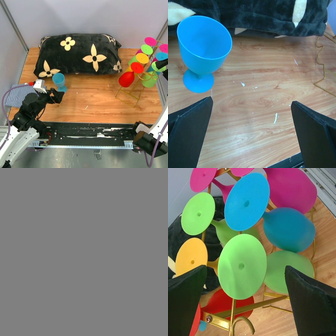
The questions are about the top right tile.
Measured in 3D, the distance from the worktop at (x=263, y=105) to the spot at (x=283, y=10) is 0.262 m.
The depth at the worktop at (x=263, y=105) is 0.401 m.
The depth gap between the spot at (x=299, y=109) and the farther spot at (x=245, y=120) is 0.239 m.
Along the depth axis, the spot at (x=320, y=62) lies beyond the spot at (x=202, y=150) by 0.303 m.
